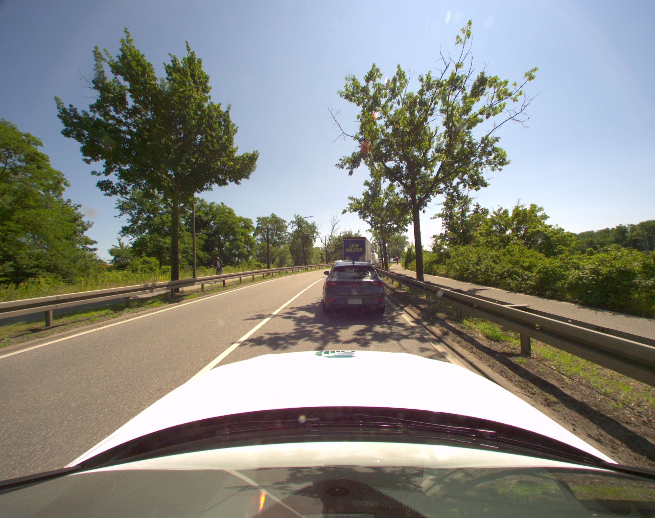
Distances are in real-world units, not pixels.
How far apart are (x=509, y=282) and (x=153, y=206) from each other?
32.3 meters

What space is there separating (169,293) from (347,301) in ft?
27.8

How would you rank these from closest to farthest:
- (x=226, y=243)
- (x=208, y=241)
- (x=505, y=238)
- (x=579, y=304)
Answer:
1. (x=579, y=304)
2. (x=505, y=238)
3. (x=208, y=241)
4. (x=226, y=243)

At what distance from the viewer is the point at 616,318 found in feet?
16.3

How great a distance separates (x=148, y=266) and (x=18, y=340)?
62.6 ft

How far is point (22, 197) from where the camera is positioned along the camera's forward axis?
15322 mm

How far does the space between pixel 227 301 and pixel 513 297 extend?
9.68 m

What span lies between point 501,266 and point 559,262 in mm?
2500

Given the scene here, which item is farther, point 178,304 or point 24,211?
point 24,211

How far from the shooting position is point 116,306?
310 inches

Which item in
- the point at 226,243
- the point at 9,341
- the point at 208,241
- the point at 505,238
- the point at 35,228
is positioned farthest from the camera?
the point at 226,243

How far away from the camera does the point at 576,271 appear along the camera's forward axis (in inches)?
254

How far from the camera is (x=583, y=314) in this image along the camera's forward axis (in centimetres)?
539

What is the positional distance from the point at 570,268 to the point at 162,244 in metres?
29.6

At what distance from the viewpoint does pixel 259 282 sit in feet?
53.5

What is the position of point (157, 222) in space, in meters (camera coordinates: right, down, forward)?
(-18.41, -3.59, 25.87)

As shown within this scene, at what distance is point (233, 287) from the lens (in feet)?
43.1

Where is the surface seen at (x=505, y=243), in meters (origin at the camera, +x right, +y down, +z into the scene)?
(9.62, -0.74, 13.62)

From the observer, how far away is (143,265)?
2112 centimetres

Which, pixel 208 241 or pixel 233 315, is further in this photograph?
pixel 208 241

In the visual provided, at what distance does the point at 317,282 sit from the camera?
51.6ft

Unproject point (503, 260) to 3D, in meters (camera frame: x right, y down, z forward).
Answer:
(7.73, 0.13, 11.10)

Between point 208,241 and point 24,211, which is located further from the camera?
point 208,241
